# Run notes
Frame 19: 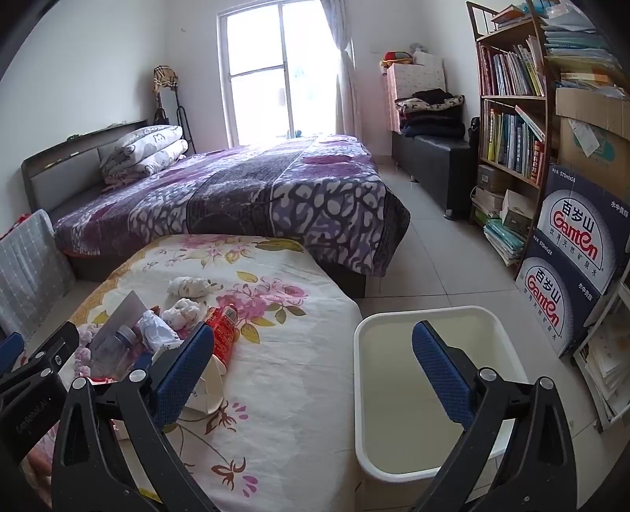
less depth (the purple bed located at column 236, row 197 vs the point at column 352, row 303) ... The point at column 352, row 303.
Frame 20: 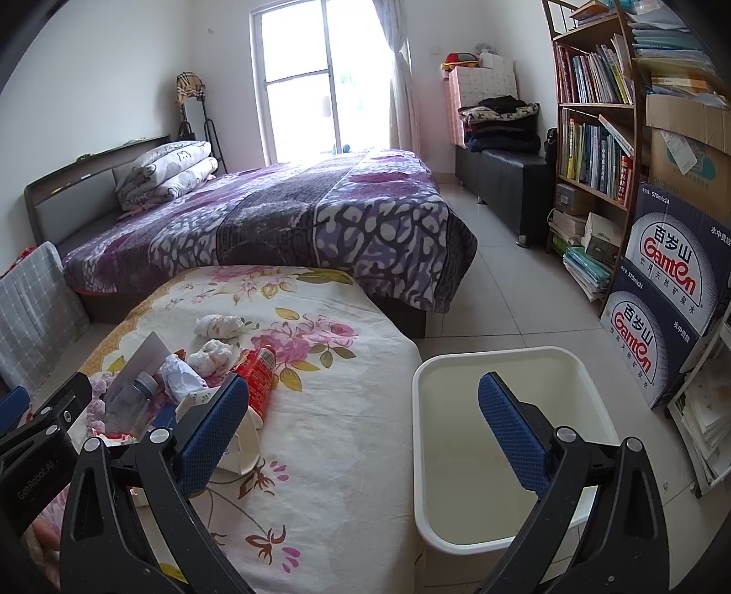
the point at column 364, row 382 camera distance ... 30.8 centimetres.
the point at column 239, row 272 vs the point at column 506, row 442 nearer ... The point at column 506, row 442.
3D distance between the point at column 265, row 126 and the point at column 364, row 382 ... 282.1 centimetres.
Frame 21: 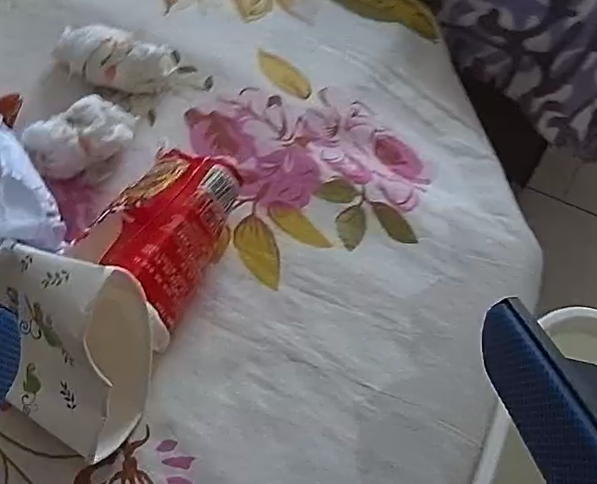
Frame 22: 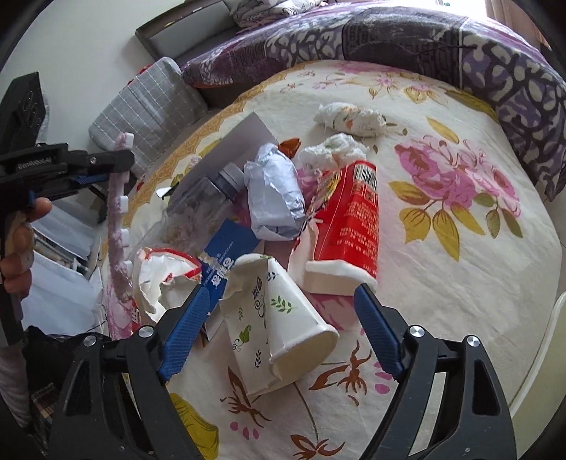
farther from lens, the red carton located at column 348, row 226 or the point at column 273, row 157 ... The point at column 273, row 157.
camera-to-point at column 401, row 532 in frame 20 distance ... 16.9 centimetres.
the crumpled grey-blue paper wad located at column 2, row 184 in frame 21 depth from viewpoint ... 24.9 centimetres.
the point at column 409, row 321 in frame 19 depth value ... 32.2 centimetres.
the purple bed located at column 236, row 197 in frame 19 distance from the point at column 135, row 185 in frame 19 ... 113.3 centimetres.
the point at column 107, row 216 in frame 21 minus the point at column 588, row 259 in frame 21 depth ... -36.6 centimetres.
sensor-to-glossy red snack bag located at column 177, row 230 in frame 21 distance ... 25.2 centimetres.
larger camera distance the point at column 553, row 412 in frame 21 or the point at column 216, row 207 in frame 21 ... The point at column 216, row 207 in frame 21.
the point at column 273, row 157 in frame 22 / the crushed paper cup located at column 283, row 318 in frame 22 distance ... 13.8 centimetres.
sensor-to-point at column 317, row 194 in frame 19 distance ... 57.5 centimetres.
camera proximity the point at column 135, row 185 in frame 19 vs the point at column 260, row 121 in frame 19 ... The point at column 135, row 185 in frame 19.
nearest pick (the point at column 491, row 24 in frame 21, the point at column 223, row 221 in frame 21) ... The point at column 223, row 221 in frame 21.
